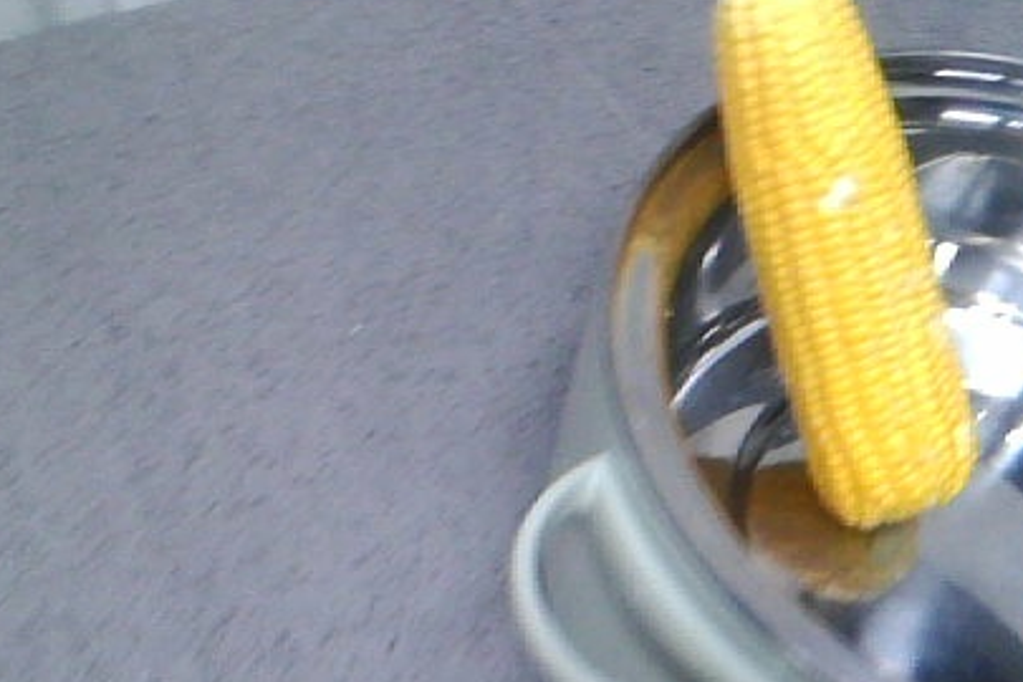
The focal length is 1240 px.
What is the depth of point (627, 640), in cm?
29.6
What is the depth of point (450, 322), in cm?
46.2
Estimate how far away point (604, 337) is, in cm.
30.7
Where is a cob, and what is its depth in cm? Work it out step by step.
Location: (824, 178)
Edges: (749, 238), (918, 196)
Size in pixels = √((918 − 749)² + (238 − 196)²) = 174 px
Real size ≈ 4.8 cm
Depth = focal length × real size / size in pixels = 1240 × 4.8 / 174 = 34.2 cm
